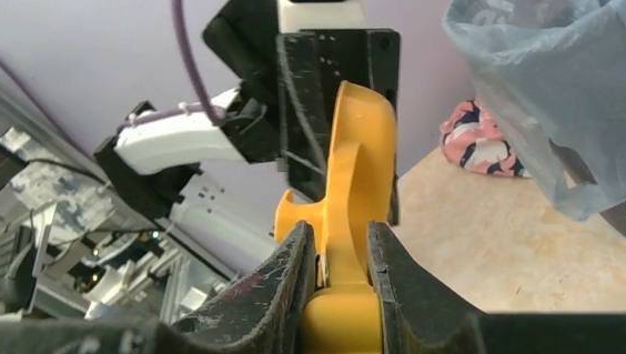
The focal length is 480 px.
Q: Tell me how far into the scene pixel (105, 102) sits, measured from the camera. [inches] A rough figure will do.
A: 34 inches.
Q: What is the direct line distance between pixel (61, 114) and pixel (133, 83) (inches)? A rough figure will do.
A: 5 inches.
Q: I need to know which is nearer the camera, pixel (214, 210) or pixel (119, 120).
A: Pixel (214, 210).
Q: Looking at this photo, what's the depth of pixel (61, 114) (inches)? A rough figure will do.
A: 34 inches.
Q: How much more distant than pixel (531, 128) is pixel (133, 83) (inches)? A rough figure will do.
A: 17 inches.
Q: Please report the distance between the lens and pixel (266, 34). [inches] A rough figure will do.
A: 15 inches.
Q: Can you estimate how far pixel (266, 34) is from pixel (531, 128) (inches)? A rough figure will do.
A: 10 inches.
